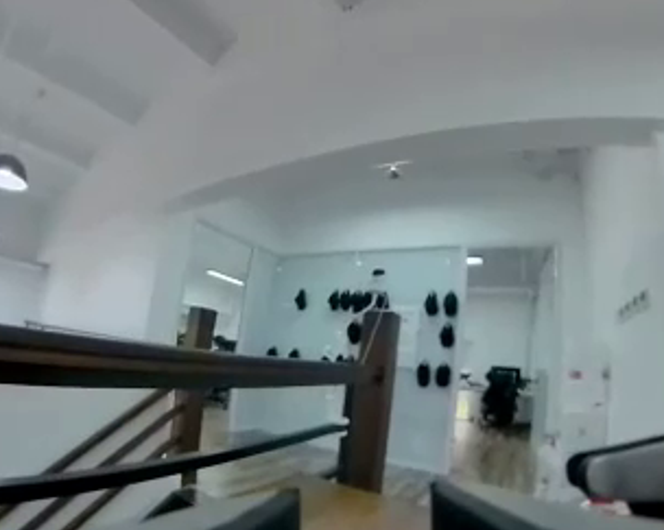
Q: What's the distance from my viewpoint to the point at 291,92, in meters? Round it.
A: 2.4
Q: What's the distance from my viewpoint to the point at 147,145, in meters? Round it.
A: 3.6
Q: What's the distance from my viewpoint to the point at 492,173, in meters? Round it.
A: 3.6
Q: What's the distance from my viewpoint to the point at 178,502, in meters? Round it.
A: 1.8
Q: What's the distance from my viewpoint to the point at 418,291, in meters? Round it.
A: 3.7
